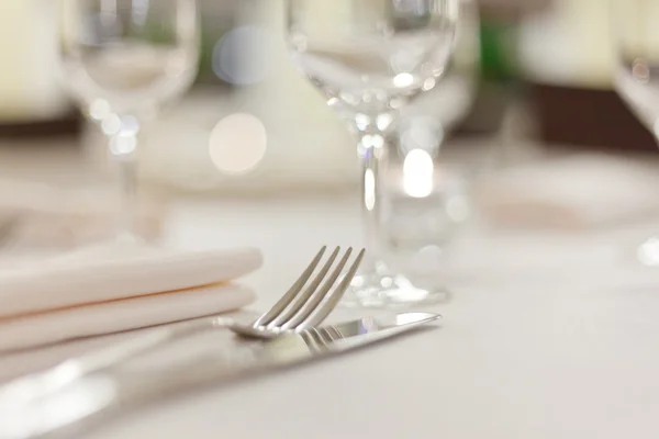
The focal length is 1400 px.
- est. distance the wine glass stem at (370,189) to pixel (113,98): 23.2 cm
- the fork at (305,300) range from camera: 66.6 cm
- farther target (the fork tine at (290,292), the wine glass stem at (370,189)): the wine glass stem
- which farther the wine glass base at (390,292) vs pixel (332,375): the wine glass base at (390,292)
